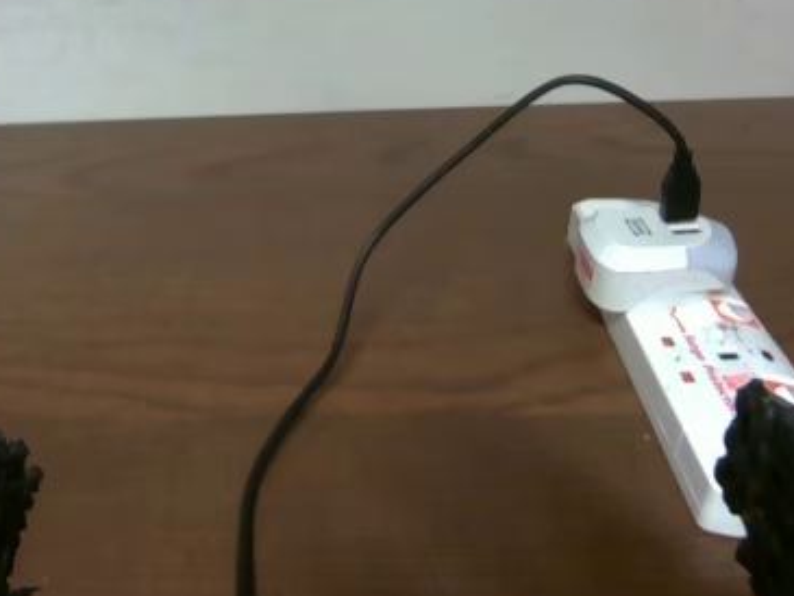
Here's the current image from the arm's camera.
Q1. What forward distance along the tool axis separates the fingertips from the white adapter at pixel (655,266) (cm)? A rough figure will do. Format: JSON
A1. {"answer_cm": 21}

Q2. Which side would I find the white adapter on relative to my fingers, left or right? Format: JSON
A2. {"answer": "right"}

